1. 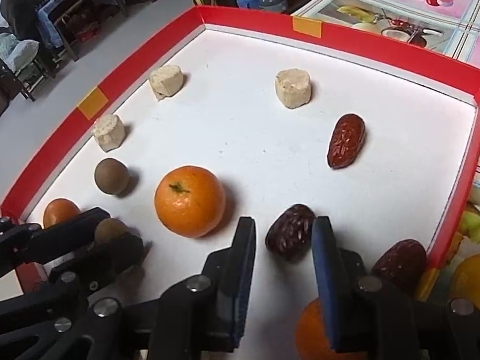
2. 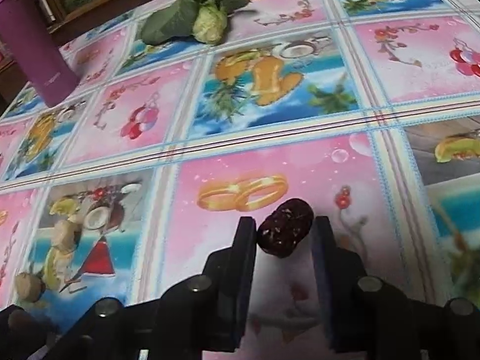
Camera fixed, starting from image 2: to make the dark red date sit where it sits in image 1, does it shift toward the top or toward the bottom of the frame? Toward the top
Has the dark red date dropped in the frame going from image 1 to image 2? Yes
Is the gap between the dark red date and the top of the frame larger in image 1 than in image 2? No
